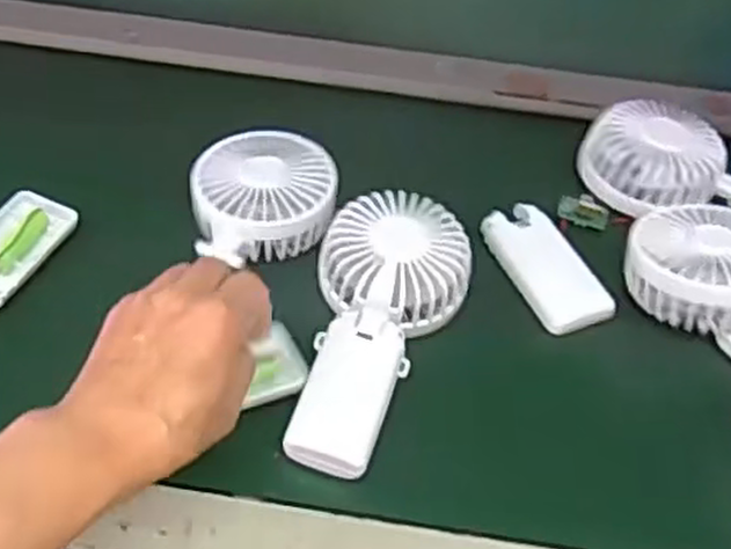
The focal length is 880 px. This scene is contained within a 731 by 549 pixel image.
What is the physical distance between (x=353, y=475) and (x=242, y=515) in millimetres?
60

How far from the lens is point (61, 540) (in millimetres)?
318

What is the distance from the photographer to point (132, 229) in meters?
0.633

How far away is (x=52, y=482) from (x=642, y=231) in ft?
1.268

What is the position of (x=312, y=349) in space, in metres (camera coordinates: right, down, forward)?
(-0.032, 0.042, 0.498)

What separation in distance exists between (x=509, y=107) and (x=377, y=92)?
0.332ft

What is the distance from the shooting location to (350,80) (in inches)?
27.53

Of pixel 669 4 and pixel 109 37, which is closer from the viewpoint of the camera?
pixel 109 37

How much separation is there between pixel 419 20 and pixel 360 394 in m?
0.624

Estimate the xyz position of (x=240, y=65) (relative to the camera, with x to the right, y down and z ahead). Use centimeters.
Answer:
(-10.1, -16.4, 68.6)

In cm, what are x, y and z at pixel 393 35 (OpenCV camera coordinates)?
(2.6, -26.5, 99.0)

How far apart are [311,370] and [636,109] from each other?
304 millimetres

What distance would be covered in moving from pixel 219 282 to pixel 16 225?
0.194 meters

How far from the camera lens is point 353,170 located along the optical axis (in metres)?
0.711

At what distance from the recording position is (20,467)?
0.314 m

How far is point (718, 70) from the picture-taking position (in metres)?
0.949

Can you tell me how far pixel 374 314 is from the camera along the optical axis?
501mm

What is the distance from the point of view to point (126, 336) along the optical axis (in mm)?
368

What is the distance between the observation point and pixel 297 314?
1.761 ft
